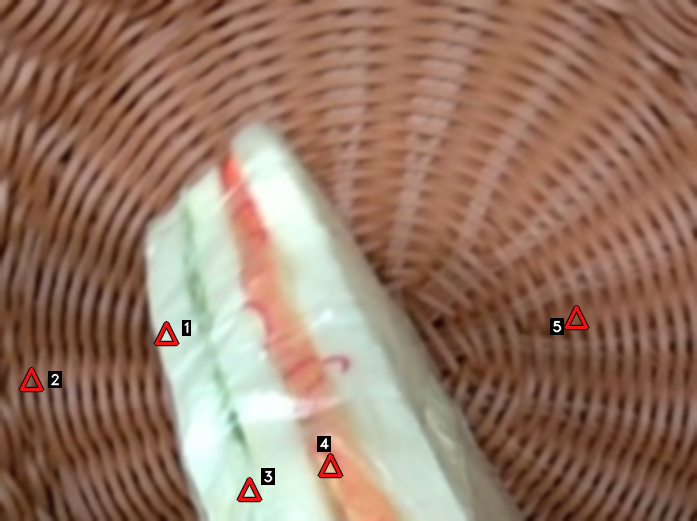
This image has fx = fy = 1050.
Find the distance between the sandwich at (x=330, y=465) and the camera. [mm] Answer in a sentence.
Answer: In camera coordinates, the sandwich at (x=330, y=465) has a depth of 203 millimeters.
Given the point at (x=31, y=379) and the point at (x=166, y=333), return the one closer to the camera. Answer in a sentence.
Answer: Of the point at (x=31, y=379) and the point at (x=166, y=333), the camera is closer to the point at (x=166, y=333).
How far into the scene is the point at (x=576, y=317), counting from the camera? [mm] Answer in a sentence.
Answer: Seen from the camera, the point at (x=576, y=317) lies at a depth of 286 millimeters.
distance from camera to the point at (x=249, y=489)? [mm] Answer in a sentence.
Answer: The estimated depth of the point at (x=249, y=489) from the camera is 209 millimeters.
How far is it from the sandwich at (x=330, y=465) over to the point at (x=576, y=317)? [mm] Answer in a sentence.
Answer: The straight-line distance between the sandwich at (x=330, y=465) and the point at (x=576, y=317) is 109 millimeters.
